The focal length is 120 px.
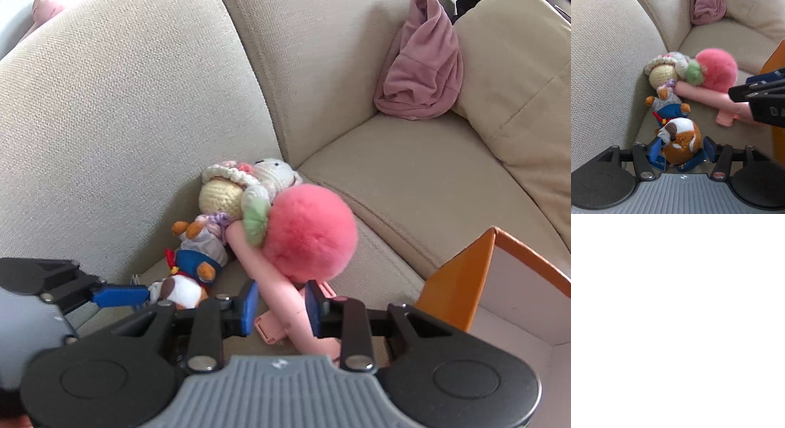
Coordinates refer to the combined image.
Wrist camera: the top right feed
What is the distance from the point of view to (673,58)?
207 millimetres

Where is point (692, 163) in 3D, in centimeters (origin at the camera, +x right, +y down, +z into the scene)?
(1.7, 6.6, 13.0)

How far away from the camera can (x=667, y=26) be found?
0.248 m

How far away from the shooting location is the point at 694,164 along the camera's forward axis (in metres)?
0.130

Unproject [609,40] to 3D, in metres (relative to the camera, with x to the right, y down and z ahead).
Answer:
(-0.100, -0.096, 0.135)

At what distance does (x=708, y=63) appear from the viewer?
6.81 inches

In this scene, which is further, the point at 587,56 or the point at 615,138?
the point at 615,138

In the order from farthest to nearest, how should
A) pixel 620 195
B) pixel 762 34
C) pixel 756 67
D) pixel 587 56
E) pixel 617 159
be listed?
1. pixel 762 34
2. pixel 756 67
3. pixel 587 56
4. pixel 617 159
5. pixel 620 195

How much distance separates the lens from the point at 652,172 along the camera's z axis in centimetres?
6.2

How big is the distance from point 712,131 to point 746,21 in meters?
0.400

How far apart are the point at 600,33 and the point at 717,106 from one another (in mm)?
208

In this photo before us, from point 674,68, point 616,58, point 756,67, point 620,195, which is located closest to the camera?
point 620,195

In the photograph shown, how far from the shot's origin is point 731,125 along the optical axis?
0.195 meters

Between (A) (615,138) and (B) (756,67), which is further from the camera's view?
(B) (756,67)

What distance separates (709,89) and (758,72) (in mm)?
162

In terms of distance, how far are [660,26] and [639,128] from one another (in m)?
0.226

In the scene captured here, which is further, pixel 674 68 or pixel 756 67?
pixel 756 67

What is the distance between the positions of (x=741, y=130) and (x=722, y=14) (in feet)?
1.245

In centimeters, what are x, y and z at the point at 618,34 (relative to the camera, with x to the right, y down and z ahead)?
(-9.3, -11.2, 14.6)

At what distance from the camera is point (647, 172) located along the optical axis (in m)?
0.062

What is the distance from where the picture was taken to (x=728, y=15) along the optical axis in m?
0.318

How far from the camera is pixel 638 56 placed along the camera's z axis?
19.1 cm

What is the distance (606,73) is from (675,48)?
0.707 ft
